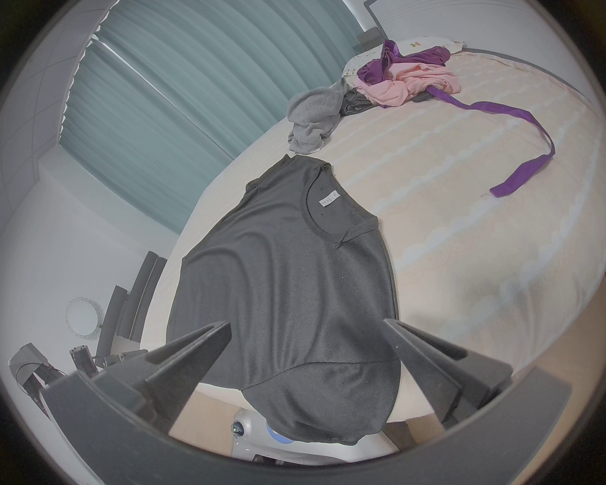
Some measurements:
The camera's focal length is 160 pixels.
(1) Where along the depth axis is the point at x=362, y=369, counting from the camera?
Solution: The distance from the camera to the point at x=362, y=369 is 111 mm.
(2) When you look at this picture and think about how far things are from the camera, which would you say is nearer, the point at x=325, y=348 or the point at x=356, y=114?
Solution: Of the two, the point at x=325, y=348 and the point at x=356, y=114, the one nearest the camera is the point at x=325, y=348.
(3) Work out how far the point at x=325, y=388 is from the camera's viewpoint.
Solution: The depth of the point at x=325, y=388 is 119 mm.
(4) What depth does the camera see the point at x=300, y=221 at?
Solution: From where the picture was taken, the point at x=300, y=221 is about 263 mm away.
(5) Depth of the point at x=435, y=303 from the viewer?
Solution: The camera is separated from the point at x=435, y=303 by 111 mm.
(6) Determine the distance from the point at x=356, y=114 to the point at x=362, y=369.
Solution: The point at x=356, y=114 and the point at x=362, y=369 sit about 534 mm from each other.
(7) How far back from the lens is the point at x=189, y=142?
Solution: The point at x=189, y=142 has a depth from the camera of 1308 mm.
